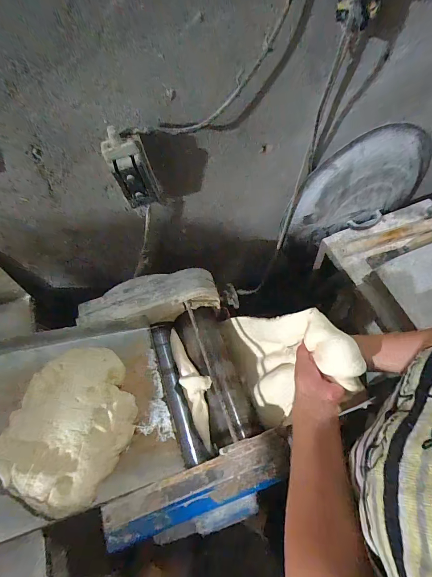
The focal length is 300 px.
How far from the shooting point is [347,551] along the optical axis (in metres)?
0.272

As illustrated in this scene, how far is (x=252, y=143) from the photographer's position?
592 mm

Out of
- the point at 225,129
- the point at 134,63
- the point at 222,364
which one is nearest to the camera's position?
the point at 134,63

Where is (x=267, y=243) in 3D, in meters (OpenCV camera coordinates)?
(0.147, -0.128, 0.867)

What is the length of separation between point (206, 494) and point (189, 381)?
0.188m

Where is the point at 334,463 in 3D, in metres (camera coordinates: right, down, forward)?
(0.141, 0.208, 0.360)

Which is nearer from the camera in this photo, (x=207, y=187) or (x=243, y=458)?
(x=243, y=458)

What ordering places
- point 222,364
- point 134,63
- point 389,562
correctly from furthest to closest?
point 222,364 > point 134,63 > point 389,562

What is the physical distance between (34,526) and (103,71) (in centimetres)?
64.7

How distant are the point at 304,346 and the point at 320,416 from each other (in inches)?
5.01

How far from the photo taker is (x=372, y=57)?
0.519 metres

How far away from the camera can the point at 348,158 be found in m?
0.683

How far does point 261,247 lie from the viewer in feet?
2.868

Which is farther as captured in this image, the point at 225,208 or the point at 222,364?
the point at 225,208

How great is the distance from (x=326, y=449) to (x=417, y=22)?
2.243 ft

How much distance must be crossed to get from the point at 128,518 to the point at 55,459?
137 millimetres

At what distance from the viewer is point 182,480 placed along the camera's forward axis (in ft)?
1.521

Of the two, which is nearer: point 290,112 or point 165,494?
point 165,494

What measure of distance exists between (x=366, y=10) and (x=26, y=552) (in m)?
0.924

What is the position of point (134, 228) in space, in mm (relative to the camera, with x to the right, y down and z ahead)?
(-179, -132, 663)

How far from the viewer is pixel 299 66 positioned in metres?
0.498

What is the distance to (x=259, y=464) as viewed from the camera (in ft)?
1.519

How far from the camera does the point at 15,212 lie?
0.533 m
